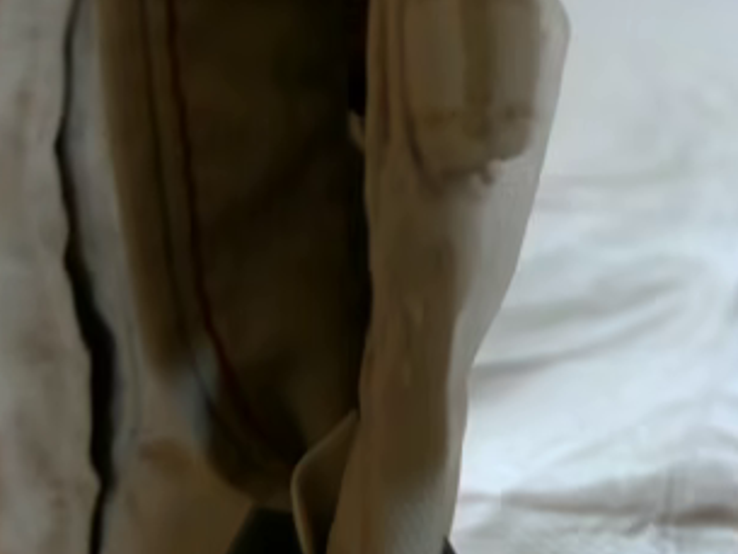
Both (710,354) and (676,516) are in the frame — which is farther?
(676,516)

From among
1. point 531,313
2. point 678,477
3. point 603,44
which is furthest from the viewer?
point 678,477

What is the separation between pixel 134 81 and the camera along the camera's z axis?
0.155 meters

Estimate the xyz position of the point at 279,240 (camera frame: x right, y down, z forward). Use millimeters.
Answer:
(-19, -8, 169)

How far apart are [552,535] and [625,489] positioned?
38 mm

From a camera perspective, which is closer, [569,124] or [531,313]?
[569,124]

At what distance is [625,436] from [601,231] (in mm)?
93

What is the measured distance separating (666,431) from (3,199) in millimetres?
291

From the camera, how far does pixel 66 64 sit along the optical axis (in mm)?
282

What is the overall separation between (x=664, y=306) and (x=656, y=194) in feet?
0.156

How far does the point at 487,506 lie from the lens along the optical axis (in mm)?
347

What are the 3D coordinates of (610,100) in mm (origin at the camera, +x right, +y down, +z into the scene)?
(93, -69, 304)

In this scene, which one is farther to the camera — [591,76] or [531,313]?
[531,313]

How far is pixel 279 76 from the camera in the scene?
0.161 m

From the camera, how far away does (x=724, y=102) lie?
1.001 ft

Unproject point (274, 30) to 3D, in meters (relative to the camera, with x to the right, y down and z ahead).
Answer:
(-0.019, -0.050, 0.158)

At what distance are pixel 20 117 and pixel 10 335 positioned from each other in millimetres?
88

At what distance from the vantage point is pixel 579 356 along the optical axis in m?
0.333

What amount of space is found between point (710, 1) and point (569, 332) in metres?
0.140

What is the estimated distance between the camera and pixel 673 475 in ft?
1.157

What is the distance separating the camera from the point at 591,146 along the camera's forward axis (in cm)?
30.8

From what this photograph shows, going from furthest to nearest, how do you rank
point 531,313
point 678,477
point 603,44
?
1. point 678,477
2. point 531,313
3. point 603,44

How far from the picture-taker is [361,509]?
3.15 inches
